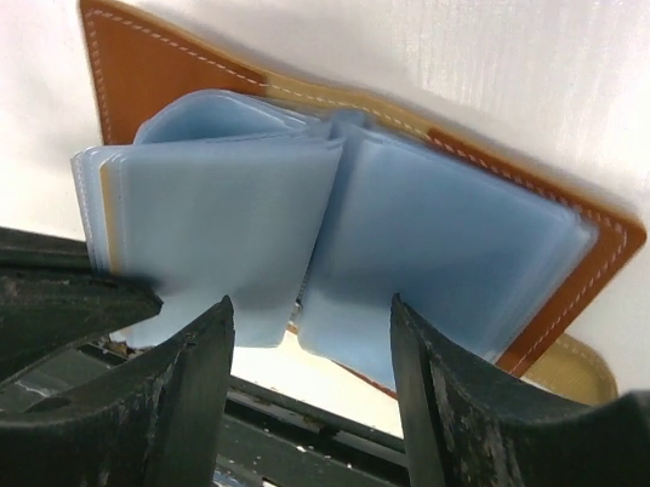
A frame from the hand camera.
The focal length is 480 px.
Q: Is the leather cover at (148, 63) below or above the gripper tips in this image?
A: above
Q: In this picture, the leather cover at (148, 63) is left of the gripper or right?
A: left
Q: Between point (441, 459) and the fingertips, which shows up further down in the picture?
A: point (441, 459)
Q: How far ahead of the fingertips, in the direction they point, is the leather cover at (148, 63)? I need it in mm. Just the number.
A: 48
